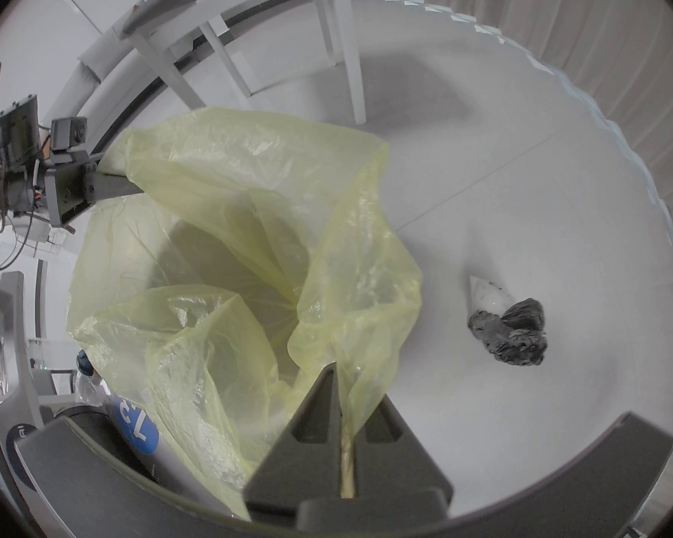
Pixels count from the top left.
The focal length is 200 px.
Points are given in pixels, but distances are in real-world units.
The segment joining the spot at pixel column 377, row 131 and the spot at pixel column 467, row 197 has a length of 26.8 cm.
The segment joining the spot at pixel column 408, row 367 and the spot at pixel column 476, row 291 has a length of 17.8 cm.
The segment joining the spot at pixel column 424, row 95 and the spot at pixel column 415, row 214 has a length of 39.8 cm.
